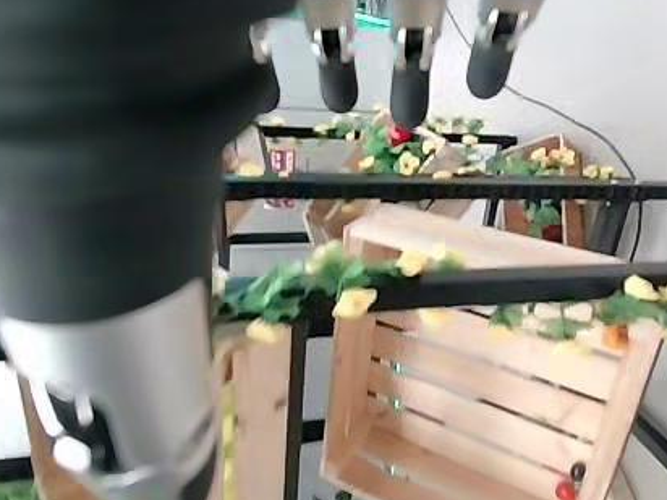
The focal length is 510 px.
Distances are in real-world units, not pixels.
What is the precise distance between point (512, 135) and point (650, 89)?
396 mm

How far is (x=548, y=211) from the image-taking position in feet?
3.237

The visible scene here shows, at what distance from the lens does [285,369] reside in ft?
1.537

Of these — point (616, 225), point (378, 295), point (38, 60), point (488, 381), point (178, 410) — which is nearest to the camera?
point (38, 60)

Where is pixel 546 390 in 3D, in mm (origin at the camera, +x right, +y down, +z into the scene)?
(306, 202, 741)

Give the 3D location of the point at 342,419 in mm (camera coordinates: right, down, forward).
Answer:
(15, 281, 859)

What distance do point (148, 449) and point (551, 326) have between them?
508mm

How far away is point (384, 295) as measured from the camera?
1.533 ft

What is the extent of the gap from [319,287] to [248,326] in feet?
0.231

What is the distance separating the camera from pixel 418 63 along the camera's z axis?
0.175 m

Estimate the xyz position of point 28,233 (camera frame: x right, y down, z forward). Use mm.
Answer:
(-37, -2, 63)

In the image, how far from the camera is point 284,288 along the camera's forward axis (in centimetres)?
45.4

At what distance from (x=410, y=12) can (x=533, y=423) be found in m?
0.748

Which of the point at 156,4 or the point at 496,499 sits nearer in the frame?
the point at 156,4

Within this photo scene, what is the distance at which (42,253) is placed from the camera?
0.212ft

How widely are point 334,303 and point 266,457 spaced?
15.8 centimetres

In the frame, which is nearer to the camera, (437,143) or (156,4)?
(156,4)

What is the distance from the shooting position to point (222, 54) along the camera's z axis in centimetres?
6.0

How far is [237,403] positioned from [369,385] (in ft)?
1.610

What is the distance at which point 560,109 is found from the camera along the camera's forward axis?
3.897 feet

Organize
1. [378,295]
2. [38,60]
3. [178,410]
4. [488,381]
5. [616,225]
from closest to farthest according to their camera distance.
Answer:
[38,60], [178,410], [378,295], [488,381], [616,225]

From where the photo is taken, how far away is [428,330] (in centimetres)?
81.3

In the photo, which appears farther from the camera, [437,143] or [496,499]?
[437,143]
